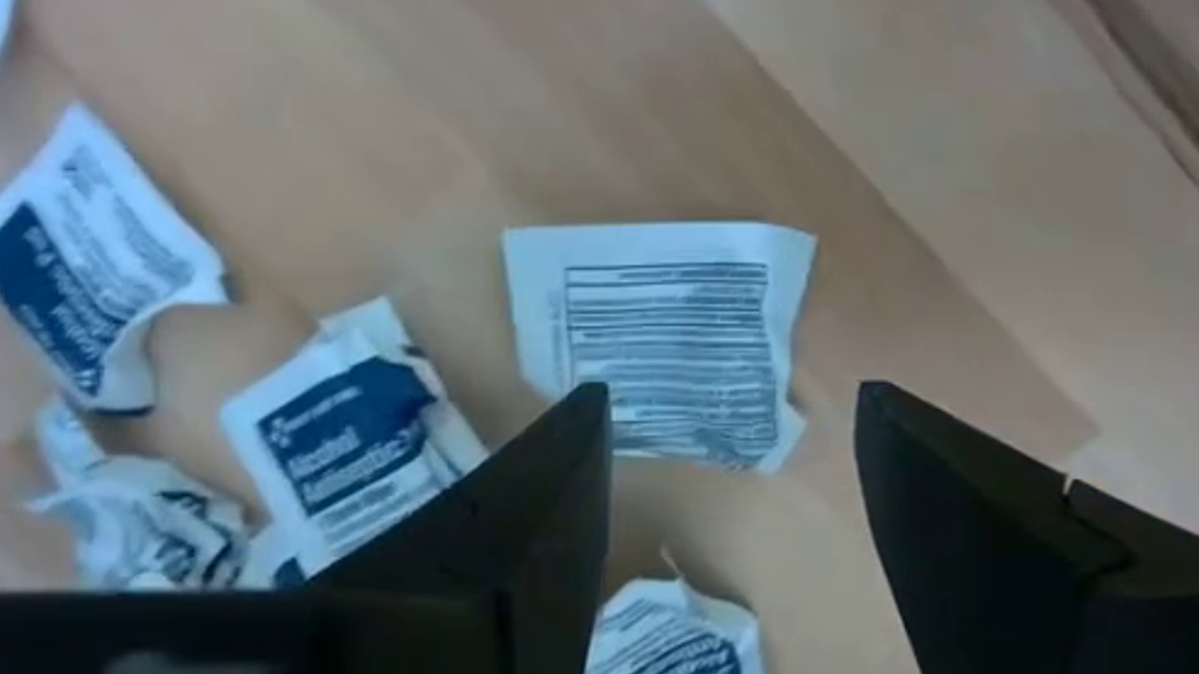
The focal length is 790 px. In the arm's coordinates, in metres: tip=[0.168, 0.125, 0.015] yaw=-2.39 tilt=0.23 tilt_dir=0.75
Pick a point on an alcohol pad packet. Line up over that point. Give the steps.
Alcohol pad packet: at (657, 305)
Spot straight below the gripper: (776, 350)
Offset right in the image ~ -0.020 m
Offset up in the image ~ 0.006 m
Image right, in the arm's axes = (cos(yaw), sin(yaw)) = (cos(-2.39), sin(-2.39)) = (-0.731, -0.683)
Image up, in the arm's axes = (-sin(yaw), cos(yaw)) = (0.683, -0.731)
Move = offset right * image right + offset up * image up = -0.020 * (-0.731, -0.683) + 0.006 * (0.683, -0.731) = (0.019, 0.009) m
Target = tip + move = (0.168, 0.125) + (0.019, 0.009) = (0.187, 0.134) m
Distance to move = sqrt(0.019**2 + 0.009**2) = 0.021 m
Lined up to begin with (within 0.02 m)? 0.021 >= 0.02, so no
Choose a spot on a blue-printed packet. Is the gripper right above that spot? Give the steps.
Blue-printed packet: at (83, 254)
Spot straight below the gripper: (776, 350)
Offset right in the image ~ -0.130 m
Offset up in the image ~ 0.009 m
Image right, in the arm's axes = (cos(yaw), sin(yaw)) = (cos(-2.39), sin(-2.39)) = (-0.731, -0.683)
Image up, in the arm's axes = (-sin(yaw), cos(yaw)) = (0.683, -0.731)
Move = offset right * image right + offset up * image up = -0.130 * (-0.731, -0.683) + 0.009 * (0.683, -0.731) = (0.101, 0.082) m
Target = tip + move = (0.168, 0.125) + (0.101, 0.082) = (0.269, 0.207) m
Distance to move = sqrt(0.101**2 + 0.082**2) = 0.130 m
Lined up (within 0.02 m)? 0.130 >= 0.02, so no
